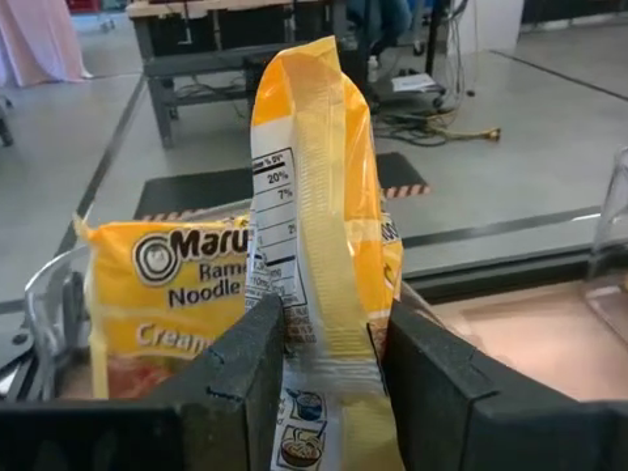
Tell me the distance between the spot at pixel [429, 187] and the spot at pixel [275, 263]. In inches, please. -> About 85.7 inches
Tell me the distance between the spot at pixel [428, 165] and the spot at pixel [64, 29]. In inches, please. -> About 148.1 inches
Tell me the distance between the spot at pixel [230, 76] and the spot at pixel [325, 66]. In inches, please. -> About 118.3 inches
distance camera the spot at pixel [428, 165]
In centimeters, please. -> About 238.7 centimeters
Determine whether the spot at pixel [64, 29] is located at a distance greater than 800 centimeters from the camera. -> No
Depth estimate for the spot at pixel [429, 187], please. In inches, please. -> About 85.9 inches
